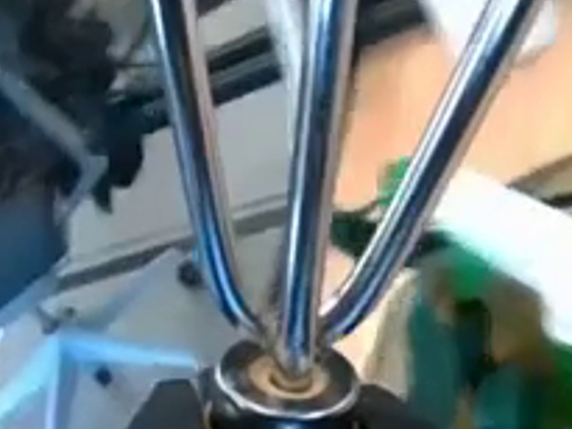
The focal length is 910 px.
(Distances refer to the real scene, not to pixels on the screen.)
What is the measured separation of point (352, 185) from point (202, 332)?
1.41 meters

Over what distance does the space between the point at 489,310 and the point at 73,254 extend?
224.8 centimetres

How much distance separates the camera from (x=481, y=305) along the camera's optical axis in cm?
33.0

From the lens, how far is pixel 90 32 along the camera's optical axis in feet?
2.65

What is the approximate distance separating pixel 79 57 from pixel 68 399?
128.1cm

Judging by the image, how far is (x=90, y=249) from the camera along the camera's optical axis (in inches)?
96.62

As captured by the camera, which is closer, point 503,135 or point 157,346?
point 503,135

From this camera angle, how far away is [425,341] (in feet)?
1.06

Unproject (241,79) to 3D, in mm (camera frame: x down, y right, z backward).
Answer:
(-115, -40, -789)

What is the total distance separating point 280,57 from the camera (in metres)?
0.75

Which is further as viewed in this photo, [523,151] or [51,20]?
[51,20]

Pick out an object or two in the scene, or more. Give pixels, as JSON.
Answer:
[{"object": "fork", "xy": [322, 84]}]

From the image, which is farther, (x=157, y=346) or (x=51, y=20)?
(x=157, y=346)

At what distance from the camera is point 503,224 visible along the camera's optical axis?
0.861 feet

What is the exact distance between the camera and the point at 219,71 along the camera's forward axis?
0.82m

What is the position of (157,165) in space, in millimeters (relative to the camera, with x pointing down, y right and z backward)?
(-136, -367, -2557)

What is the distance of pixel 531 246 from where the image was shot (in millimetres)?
256

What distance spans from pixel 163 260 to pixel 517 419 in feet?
6.20
